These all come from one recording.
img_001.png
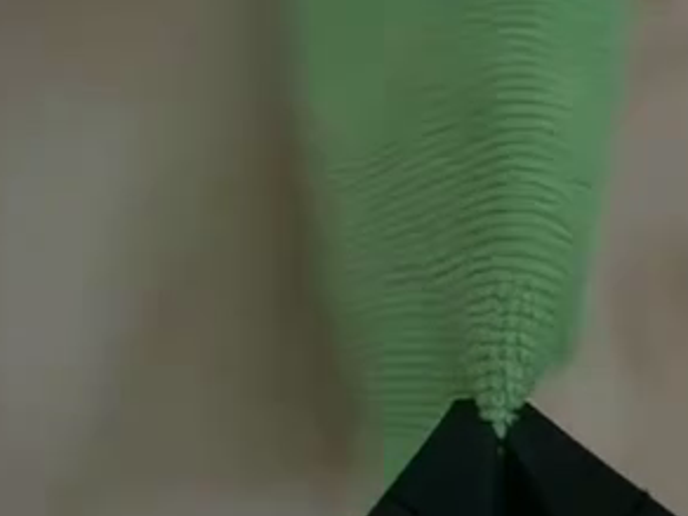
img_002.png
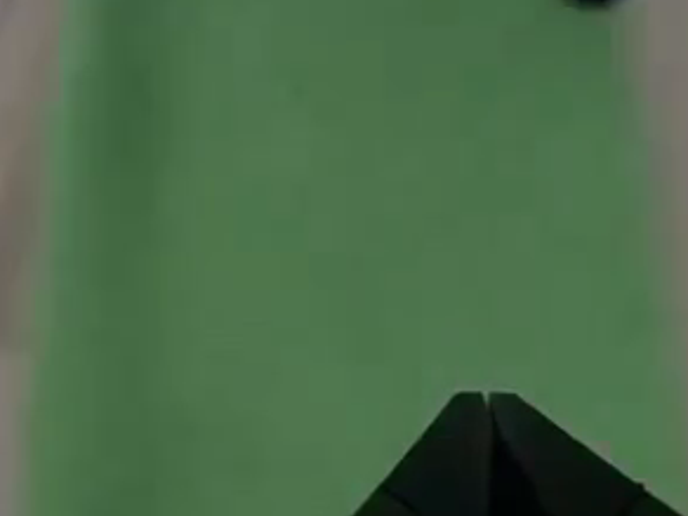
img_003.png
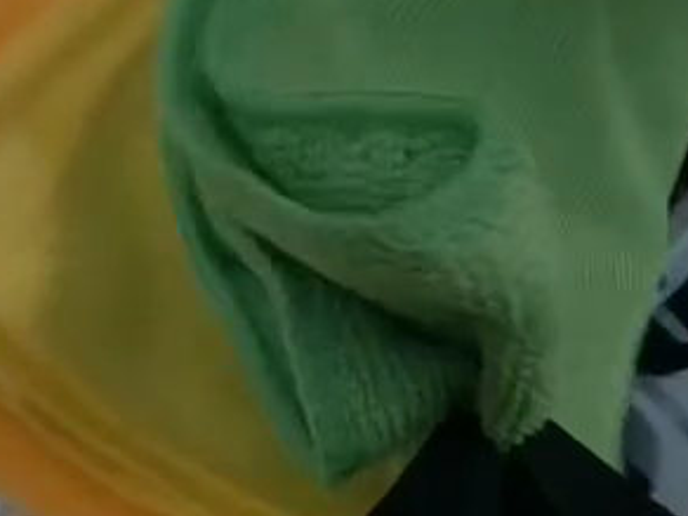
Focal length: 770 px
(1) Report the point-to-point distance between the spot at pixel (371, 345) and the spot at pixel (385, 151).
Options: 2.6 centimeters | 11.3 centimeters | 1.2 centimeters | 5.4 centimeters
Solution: 2.6 centimeters
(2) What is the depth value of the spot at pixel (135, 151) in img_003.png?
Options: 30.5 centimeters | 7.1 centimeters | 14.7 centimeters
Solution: 14.7 centimeters
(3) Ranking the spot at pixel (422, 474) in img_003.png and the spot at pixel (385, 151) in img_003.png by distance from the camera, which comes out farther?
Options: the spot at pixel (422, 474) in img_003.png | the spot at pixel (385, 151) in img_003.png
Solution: the spot at pixel (385, 151) in img_003.png
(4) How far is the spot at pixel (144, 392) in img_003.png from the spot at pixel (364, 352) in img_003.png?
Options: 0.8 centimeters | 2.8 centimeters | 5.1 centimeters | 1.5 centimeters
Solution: 5.1 centimeters
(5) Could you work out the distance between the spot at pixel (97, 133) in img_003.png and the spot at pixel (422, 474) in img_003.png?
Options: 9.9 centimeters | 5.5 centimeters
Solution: 9.9 centimeters
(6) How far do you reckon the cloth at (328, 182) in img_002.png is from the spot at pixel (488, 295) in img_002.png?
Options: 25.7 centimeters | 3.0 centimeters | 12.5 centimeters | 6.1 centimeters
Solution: 6.1 centimeters
